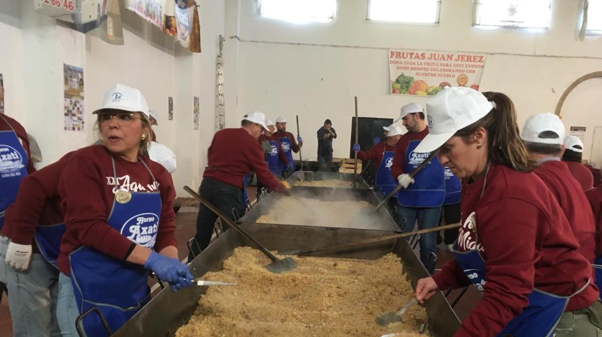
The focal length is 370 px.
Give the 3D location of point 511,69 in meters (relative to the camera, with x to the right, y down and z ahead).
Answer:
(6.13, -2.88, 10.53)

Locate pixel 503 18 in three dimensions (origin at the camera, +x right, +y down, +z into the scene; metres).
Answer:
(5.77, -4.27, 10.30)

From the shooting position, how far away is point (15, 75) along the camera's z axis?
11.6ft

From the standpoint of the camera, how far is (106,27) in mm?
4132

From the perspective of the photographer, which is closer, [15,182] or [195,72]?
[15,182]

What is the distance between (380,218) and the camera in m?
3.86

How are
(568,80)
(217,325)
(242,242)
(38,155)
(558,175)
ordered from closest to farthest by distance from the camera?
(558,175), (217,325), (242,242), (38,155), (568,80)

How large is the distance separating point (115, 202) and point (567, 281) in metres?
1.72

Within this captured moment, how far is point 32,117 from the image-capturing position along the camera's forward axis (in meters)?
3.67

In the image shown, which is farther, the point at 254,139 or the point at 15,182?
the point at 254,139

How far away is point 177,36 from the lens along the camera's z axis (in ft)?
21.6

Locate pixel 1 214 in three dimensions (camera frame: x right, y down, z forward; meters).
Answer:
(-1.81, 0.27, 2.34)

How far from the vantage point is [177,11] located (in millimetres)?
6530

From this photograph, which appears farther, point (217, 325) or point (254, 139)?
point (254, 139)

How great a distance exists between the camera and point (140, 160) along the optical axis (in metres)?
1.75

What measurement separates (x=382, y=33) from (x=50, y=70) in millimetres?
9036

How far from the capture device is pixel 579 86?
411 inches

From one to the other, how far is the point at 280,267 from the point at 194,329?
88 cm

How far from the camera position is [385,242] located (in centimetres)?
284

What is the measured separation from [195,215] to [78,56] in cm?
325

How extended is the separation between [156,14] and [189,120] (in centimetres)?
251

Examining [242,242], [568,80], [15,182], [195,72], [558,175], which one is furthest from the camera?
[568,80]

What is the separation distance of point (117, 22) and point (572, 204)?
4.66m
